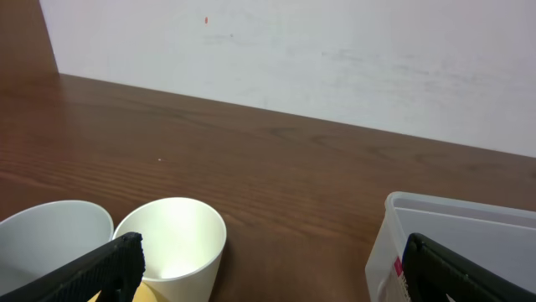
| remaining TCP advance to the container @ column 488, row 231 | 14.3 cm |
| remaining TCP advance to the white cup @ column 179, row 225 | 11.5 cm |
| the container @ column 488, row 231 sideways correction | right 22.6 cm |
| L/R of the white cup @ column 179, row 225 w.r.t. gripper | left |
